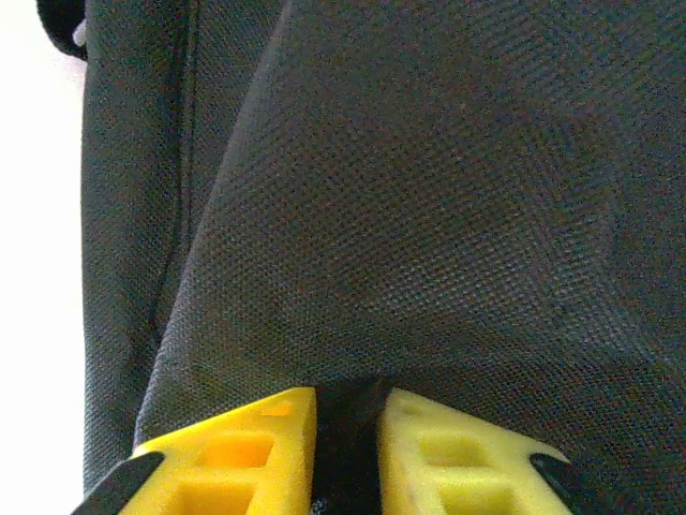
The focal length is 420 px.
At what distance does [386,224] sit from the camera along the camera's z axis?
0.076m

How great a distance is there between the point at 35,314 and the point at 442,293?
0.507 feet

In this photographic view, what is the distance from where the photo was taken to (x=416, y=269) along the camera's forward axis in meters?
0.077

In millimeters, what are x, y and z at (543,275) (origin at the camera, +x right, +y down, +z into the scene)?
(37, 4, 76)

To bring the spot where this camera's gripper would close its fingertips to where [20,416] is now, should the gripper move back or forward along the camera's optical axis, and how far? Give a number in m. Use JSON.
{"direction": "forward", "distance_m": 0.067}

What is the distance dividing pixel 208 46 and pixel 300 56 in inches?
1.58

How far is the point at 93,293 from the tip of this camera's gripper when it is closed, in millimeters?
72

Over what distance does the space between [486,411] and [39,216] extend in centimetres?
16.0

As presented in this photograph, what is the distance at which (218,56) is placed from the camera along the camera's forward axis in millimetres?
100

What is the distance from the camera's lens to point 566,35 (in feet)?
0.229

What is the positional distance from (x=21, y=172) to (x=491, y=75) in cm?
15.9

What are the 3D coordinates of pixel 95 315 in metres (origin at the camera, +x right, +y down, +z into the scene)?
(-0.064, 0.016, 0.109)

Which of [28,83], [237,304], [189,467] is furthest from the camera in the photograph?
[28,83]

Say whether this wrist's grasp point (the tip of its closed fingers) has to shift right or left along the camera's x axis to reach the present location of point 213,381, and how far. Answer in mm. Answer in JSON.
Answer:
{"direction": "left", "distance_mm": 28}

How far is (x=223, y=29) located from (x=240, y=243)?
0.056m

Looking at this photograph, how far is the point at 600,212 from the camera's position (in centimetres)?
7.4

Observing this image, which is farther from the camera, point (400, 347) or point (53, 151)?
point (53, 151)

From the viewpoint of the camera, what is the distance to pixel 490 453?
65mm

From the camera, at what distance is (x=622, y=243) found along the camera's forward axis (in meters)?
0.075

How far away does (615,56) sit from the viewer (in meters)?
0.069

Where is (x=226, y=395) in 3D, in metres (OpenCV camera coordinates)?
(-0.024, 0.029, 0.088)

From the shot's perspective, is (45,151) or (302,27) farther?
(45,151)

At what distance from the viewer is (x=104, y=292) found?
0.108 metres

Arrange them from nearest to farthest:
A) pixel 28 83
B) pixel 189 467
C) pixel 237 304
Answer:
pixel 189 467 < pixel 237 304 < pixel 28 83

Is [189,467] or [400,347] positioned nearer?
[189,467]

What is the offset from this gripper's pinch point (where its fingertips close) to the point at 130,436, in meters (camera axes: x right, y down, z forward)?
(-0.058, 0.014, 0.018)
